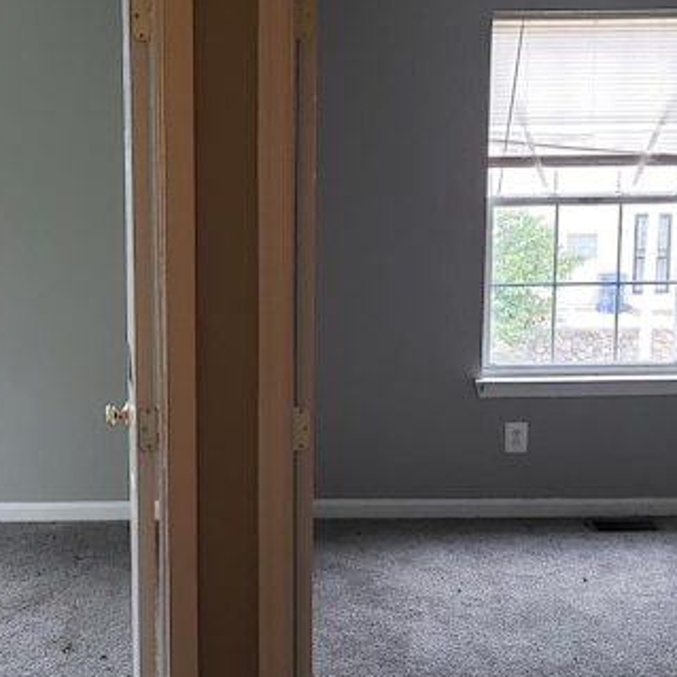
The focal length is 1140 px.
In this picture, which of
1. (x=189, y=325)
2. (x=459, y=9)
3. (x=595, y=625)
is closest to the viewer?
(x=189, y=325)

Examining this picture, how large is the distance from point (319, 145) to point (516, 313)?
3.59ft

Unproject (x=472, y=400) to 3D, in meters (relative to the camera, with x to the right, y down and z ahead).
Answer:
(0.55, 0.26, 4.82)

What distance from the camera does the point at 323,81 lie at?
457cm

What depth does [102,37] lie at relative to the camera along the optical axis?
4449mm

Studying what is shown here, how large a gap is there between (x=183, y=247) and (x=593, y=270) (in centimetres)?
323

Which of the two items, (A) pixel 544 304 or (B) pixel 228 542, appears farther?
(A) pixel 544 304

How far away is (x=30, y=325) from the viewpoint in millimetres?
4568

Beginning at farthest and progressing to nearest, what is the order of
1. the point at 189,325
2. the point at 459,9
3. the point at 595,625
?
1. the point at 459,9
2. the point at 595,625
3. the point at 189,325

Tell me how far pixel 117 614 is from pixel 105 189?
173cm

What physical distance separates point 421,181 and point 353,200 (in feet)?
0.93

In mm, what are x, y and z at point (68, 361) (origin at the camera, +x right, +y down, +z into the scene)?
(-1114, 97, 4610)

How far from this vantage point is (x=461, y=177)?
4.69 meters

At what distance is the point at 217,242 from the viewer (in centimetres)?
198

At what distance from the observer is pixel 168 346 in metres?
1.98

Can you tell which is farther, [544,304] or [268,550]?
[544,304]

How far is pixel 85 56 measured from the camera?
14.6 feet

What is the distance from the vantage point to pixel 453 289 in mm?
4764

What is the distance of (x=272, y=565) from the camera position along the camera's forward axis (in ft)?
6.80

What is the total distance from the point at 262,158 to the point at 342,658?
2008 millimetres

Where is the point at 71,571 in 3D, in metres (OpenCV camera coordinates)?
(-0.99, 0.86, 4.12)

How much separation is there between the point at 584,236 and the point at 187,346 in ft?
10.4

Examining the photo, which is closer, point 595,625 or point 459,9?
point 595,625
